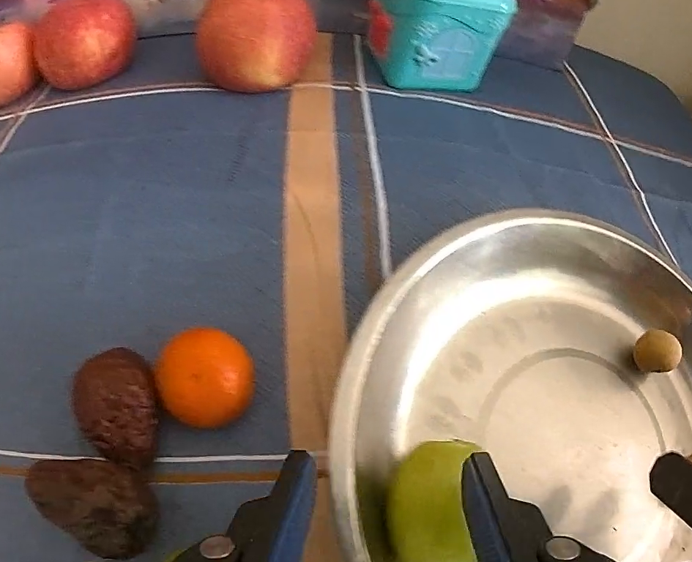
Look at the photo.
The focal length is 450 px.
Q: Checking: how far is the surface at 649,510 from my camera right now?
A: 15.8 centimetres
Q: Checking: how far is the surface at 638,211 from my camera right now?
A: 26.0 centimetres
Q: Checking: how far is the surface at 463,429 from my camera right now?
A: 17.1 centimetres
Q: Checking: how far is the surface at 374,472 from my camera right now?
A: 14.4 centimetres
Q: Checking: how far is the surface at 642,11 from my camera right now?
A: 34.0 centimetres
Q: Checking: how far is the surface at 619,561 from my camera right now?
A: 14.5 centimetres
